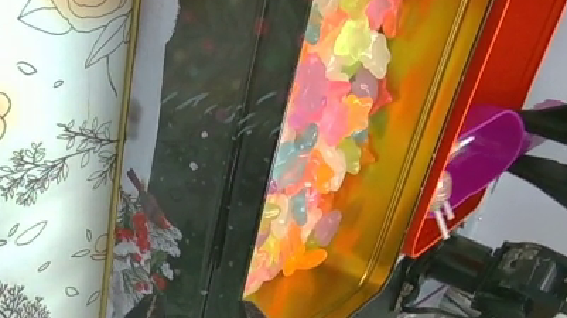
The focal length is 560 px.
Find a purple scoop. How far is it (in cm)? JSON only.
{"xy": [495, 132], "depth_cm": 36.7}
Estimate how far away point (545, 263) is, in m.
0.59
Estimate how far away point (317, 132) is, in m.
0.24
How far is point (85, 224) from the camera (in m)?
0.18
